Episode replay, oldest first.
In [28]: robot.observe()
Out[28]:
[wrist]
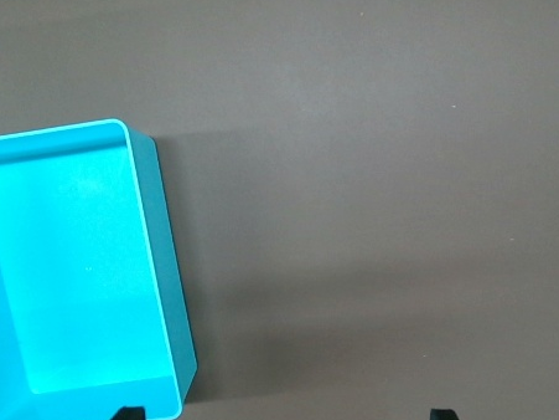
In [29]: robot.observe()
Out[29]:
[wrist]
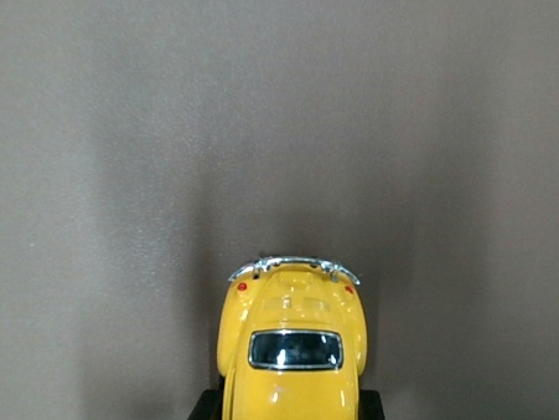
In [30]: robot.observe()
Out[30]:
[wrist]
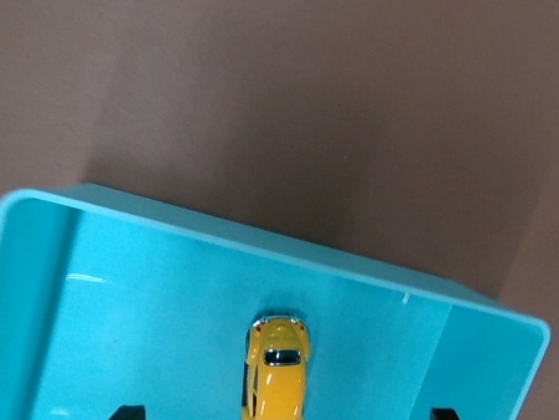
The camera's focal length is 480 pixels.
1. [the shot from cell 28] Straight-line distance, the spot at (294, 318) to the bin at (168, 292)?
About 15.6 centimetres apart.
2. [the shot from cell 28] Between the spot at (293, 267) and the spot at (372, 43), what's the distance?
approx 28.0 centimetres
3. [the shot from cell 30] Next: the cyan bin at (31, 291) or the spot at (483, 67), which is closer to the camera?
The closer one is the cyan bin at (31, 291).
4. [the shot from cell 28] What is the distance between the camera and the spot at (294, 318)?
I'd estimate 59.4 centimetres.
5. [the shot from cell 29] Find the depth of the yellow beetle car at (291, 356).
13.1 centimetres or so.
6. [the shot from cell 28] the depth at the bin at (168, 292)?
It's about 54.6 centimetres away.
